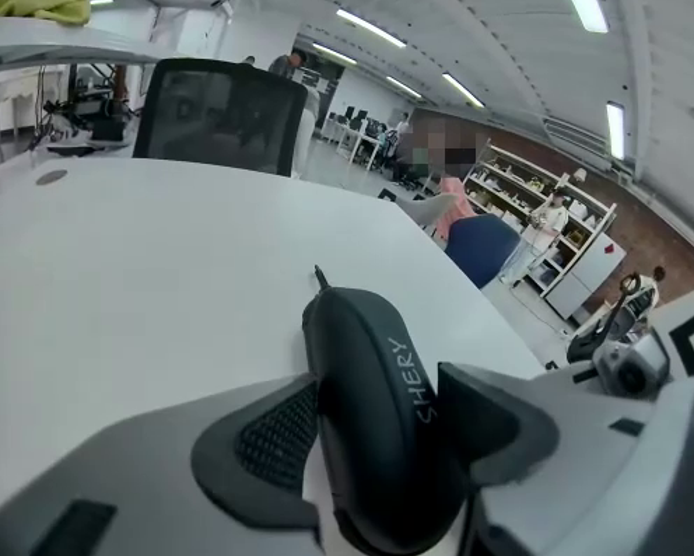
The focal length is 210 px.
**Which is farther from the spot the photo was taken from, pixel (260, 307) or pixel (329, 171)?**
pixel (329, 171)

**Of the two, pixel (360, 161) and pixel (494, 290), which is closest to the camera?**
pixel (494, 290)

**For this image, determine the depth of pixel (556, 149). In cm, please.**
252 cm

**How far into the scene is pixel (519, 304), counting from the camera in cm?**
236 cm

